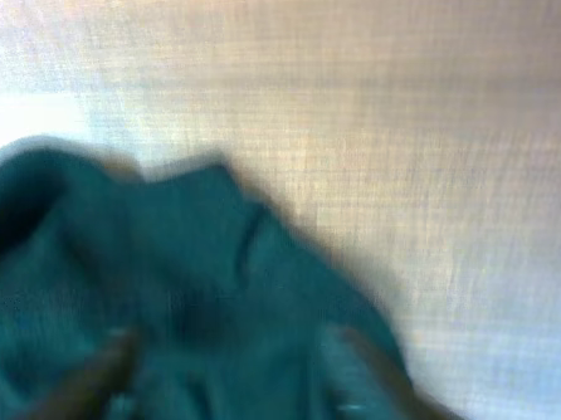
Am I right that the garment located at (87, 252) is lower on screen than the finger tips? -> no
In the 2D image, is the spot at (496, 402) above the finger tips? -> no
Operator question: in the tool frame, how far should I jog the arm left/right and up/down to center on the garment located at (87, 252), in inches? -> left 2.8 in / down 1.2 in
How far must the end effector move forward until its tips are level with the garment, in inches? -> around 3.4 in
